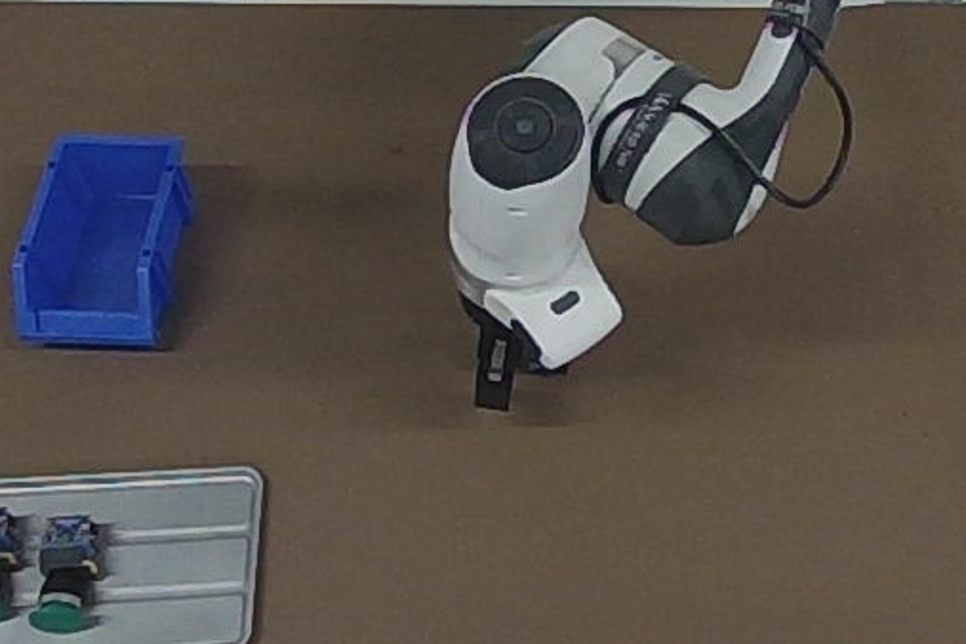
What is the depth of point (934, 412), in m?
0.970
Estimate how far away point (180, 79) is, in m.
1.173
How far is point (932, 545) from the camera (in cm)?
90.4
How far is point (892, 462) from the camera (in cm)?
94.5
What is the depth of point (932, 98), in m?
1.169
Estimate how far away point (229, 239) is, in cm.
105.9
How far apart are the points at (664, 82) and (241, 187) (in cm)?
51.3
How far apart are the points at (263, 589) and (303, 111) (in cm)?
47.4
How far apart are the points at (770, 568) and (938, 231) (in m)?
0.367
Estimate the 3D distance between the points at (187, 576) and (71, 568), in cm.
8.3
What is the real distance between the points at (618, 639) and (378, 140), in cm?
52.2
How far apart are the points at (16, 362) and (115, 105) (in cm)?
28.9
